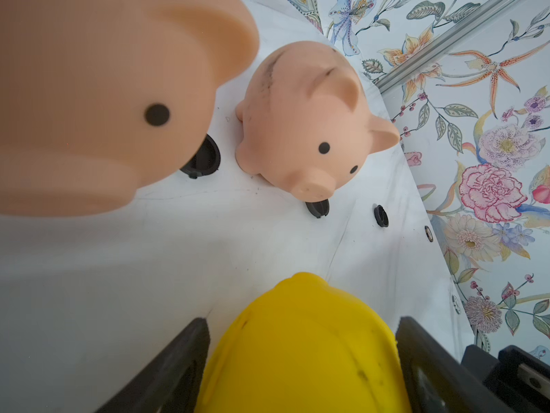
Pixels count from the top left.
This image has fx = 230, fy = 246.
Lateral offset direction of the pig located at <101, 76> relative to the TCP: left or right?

Left

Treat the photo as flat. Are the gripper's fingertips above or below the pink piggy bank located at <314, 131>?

Below

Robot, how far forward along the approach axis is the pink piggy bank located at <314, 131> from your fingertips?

0.086 m

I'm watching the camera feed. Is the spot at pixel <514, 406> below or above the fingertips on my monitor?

Below

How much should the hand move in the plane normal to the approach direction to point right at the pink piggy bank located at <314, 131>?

0.007 m right, then 0.059 m up

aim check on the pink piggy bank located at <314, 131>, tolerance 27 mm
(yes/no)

No

